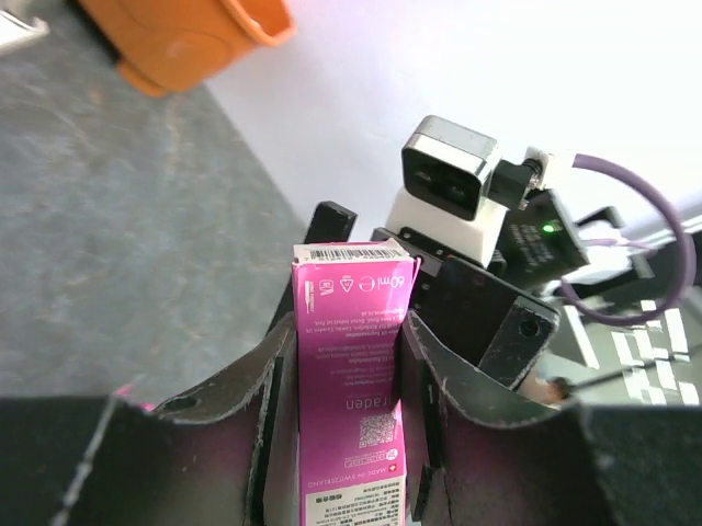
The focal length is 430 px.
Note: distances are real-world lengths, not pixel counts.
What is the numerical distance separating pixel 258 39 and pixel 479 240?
390mm

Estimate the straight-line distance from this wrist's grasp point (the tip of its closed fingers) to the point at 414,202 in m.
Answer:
0.107

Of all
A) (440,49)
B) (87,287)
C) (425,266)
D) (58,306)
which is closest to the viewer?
(425,266)

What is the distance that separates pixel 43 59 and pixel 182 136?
178 mm

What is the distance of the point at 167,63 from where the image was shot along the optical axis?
1.606ft

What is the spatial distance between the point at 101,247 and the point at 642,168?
2.913 feet

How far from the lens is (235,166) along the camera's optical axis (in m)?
0.666

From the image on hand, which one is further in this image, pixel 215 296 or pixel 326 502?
pixel 215 296

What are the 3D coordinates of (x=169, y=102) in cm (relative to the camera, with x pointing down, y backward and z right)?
(-21.7, -57.1, -25.1)

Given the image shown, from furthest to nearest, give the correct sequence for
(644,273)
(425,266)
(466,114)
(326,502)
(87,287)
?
(466,114) → (644,273) → (87,287) → (425,266) → (326,502)

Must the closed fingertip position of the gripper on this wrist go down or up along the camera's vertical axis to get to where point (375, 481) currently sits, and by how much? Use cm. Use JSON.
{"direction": "down", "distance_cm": 5.4}

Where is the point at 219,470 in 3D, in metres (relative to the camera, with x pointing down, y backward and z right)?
(0.029, -0.059, -0.019)

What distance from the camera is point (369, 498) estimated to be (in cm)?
14.5

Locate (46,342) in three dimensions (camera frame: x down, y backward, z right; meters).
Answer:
(0.055, -0.297, -0.217)

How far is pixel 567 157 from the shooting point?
0.214m

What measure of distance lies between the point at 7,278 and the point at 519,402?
1.133 feet

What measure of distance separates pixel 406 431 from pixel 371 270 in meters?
0.047

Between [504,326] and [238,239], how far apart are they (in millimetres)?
451

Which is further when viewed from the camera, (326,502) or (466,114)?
(466,114)

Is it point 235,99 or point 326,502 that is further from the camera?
point 235,99

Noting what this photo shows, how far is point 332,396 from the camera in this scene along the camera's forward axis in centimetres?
12.9

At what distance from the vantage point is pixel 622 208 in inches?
32.88

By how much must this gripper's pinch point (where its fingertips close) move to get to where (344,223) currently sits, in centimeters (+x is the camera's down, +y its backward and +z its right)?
(-4.0, -7.5, -0.5)

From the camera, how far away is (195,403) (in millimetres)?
72

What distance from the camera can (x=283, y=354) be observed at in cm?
10.4

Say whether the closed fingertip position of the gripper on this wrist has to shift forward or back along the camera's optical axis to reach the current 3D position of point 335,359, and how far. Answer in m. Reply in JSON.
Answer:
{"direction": "back", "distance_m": 0.023}

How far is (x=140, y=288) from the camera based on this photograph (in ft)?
1.293
